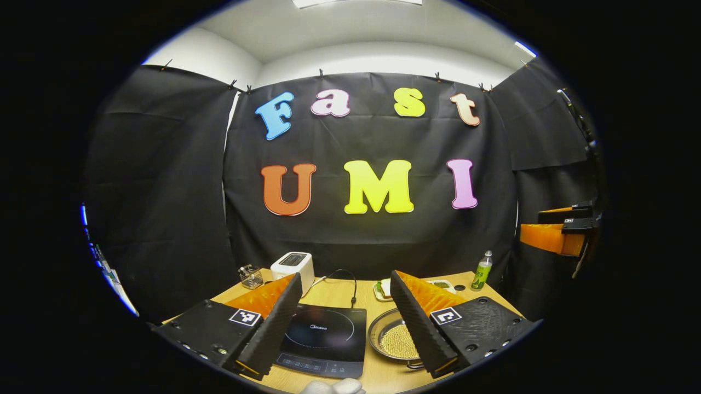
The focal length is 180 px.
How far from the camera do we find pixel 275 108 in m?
0.856

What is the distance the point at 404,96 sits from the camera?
0.855 m

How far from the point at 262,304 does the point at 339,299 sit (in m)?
0.611

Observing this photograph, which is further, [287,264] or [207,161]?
[207,161]

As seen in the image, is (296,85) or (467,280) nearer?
(467,280)

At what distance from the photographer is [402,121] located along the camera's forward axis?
0.848m

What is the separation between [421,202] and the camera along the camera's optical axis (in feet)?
2.691

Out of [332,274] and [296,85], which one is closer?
[332,274]

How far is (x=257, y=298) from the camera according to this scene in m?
0.089

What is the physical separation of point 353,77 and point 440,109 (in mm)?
599

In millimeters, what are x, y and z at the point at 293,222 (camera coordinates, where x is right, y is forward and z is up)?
(-271, 828, -128)

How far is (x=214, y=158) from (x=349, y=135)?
0.747 m

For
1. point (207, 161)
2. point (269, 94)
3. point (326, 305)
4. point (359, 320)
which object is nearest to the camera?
point (359, 320)

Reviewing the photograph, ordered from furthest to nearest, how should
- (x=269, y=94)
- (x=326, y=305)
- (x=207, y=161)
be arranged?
1. (x=269, y=94)
2. (x=207, y=161)
3. (x=326, y=305)

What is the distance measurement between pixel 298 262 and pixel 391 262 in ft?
1.511

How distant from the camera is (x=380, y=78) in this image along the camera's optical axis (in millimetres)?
867

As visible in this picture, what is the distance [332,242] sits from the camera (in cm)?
82.1

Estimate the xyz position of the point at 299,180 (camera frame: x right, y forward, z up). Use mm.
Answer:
(-242, 836, 106)

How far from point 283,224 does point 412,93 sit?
1154mm

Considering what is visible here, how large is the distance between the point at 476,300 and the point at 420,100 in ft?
3.828

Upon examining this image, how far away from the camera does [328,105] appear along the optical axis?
0.858 m

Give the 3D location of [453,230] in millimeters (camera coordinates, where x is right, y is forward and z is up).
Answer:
(553, 798, -183)

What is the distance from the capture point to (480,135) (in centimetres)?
77.2
